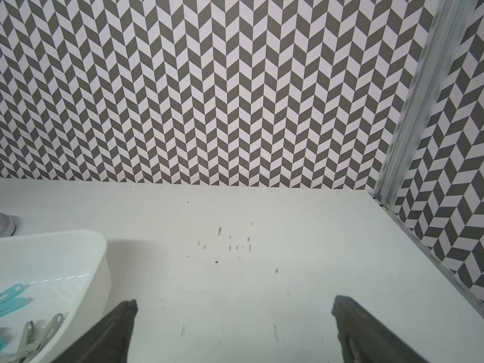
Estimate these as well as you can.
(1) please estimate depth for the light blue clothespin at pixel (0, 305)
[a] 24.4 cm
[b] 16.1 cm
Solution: a
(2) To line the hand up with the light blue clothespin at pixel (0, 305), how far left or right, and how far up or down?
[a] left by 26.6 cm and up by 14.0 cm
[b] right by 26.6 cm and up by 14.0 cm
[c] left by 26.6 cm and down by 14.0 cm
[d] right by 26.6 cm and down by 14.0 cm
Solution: c
